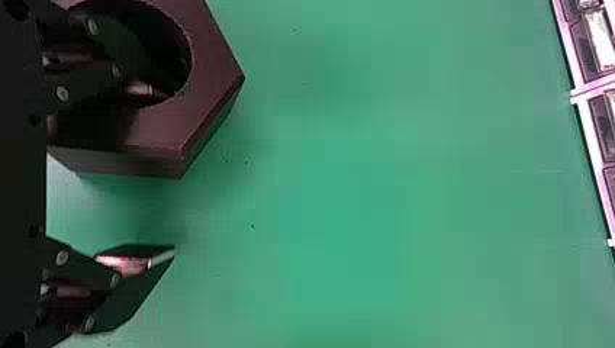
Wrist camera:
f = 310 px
lens-to-spot at pixel (464, 23) distance	311 mm
range to the spot at pixel (531, 241)	286 mm
the spot at pixel (521, 197) distance from viewpoint	292 mm
measured depth of the spot at pixel (554, 128)	335 mm
the spot at pixel (535, 135) distance from lens	319 mm
